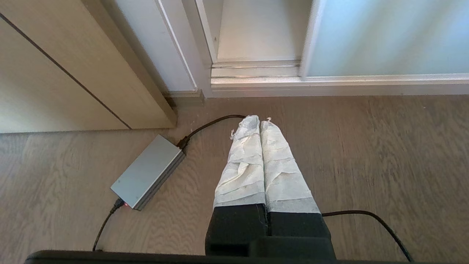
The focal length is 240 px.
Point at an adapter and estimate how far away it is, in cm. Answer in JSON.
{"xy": [140, 180], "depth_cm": 68.0}
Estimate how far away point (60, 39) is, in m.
0.438
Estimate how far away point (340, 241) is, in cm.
63.2
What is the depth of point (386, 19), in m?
0.563
